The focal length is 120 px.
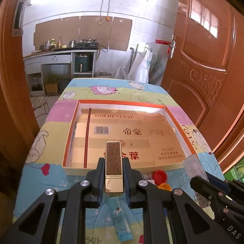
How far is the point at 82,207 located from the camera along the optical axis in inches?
2.15

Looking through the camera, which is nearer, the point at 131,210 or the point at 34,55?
the point at 131,210

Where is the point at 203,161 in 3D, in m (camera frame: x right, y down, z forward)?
(0.243, 0.109, 0.263)

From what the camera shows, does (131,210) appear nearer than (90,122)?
Yes

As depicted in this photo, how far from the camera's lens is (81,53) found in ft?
4.589

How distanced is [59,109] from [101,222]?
0.326 metres

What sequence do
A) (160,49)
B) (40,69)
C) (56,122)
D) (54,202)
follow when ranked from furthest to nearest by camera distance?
(160,49)
(40,69)
(56,122)
(54,202)

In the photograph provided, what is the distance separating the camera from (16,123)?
0.517ft

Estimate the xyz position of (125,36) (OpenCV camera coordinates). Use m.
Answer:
(0.082, -1.508, 1.613)

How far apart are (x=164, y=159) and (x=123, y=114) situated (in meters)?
0.180

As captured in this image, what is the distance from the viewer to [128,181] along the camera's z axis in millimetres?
81

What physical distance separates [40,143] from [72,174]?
0.115 m

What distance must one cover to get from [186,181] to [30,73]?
2.136 meters

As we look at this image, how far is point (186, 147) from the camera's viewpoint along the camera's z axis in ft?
0.900

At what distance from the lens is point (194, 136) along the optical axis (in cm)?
34.6

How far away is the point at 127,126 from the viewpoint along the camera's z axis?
12.09 inches

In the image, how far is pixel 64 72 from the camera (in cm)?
165.4
